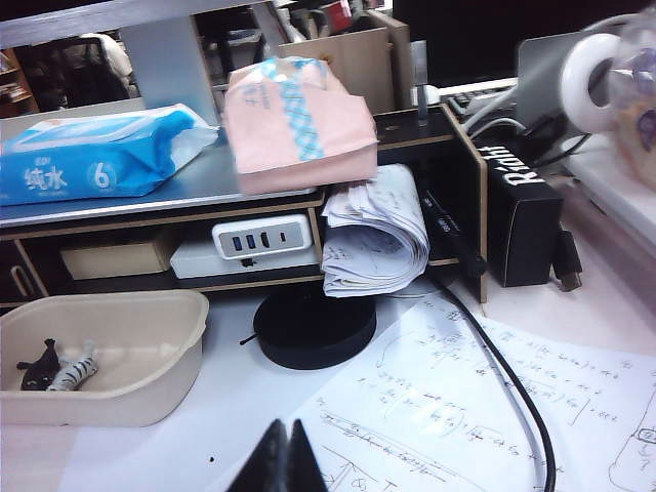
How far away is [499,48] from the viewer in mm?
965

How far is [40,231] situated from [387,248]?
0.907ft

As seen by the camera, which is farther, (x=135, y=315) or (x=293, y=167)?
(x=135, y=315)

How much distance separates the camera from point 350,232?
0.382m

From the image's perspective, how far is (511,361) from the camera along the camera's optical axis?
329 mm

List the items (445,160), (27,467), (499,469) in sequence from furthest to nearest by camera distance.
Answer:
(445,160)
(27,467)
(499,469)

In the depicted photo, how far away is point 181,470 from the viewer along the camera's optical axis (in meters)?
0.284

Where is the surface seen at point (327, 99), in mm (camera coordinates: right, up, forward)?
(-5, 107, 346)

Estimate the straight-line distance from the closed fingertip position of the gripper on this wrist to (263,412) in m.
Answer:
0.237

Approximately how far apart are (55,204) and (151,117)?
11.0 cm

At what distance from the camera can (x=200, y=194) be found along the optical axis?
36.5 cm

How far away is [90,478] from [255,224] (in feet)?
0.647

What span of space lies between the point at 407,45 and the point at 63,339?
43.7cm

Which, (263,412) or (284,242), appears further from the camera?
(284,242)

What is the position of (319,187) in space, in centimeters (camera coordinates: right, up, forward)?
(-1.1, 4.4, 36.0)

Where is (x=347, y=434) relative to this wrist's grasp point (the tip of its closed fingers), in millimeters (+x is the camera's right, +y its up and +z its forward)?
(18, -81, 195)

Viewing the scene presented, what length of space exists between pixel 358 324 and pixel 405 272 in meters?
0.056

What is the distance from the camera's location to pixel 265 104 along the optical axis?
0.348 meters

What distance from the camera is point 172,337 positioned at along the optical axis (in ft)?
1.257

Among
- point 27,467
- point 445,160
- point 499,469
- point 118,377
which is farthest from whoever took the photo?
point 445,160

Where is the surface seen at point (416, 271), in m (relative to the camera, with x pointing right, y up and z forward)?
(0.060, -0.019, 0.337)

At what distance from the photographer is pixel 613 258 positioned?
0.425m

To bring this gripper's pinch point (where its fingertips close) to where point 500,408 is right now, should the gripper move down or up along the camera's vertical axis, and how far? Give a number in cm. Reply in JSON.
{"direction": "down", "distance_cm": 6.6}

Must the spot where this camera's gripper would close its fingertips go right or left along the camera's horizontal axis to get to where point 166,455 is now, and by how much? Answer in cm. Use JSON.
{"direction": "left", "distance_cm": 9.7}

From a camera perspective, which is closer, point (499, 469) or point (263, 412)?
point (499, 469)

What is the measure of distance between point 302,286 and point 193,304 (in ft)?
0.310

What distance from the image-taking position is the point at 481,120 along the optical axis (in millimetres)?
590
